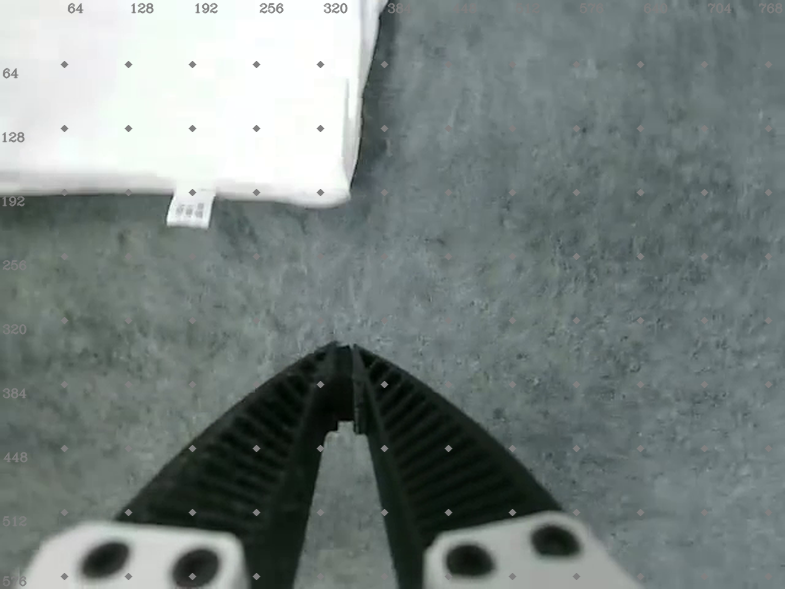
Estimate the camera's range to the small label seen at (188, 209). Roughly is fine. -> 214 mm
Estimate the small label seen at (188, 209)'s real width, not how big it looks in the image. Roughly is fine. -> 16 mm
